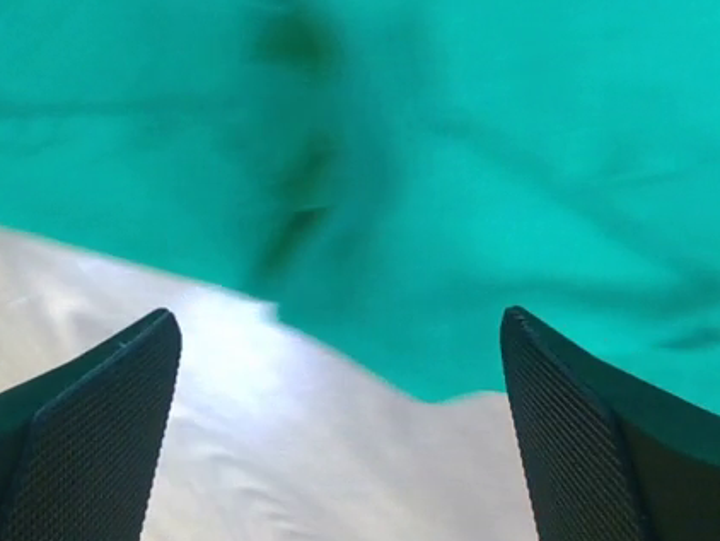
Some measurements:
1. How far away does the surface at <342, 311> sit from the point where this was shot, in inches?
~8.9 in
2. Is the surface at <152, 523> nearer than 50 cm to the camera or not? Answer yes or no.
yes
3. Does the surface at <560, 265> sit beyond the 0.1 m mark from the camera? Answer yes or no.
yes
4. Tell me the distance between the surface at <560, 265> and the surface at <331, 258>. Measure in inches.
~3.1 in
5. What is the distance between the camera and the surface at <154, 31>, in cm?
~18.3 cm
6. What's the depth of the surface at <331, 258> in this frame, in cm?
~21.7 cm
